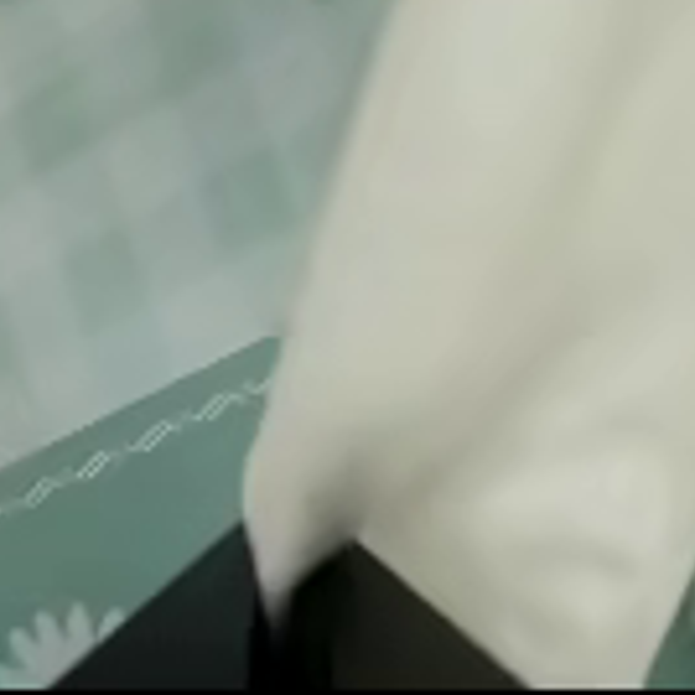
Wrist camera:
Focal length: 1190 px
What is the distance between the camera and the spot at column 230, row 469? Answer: 22.0 in
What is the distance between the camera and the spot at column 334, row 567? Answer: 6.9 in
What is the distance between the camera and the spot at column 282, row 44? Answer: 21.0 in
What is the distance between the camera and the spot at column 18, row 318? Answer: 23.2 in
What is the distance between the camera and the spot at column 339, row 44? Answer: 20.7 in
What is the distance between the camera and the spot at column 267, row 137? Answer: 21.3 in
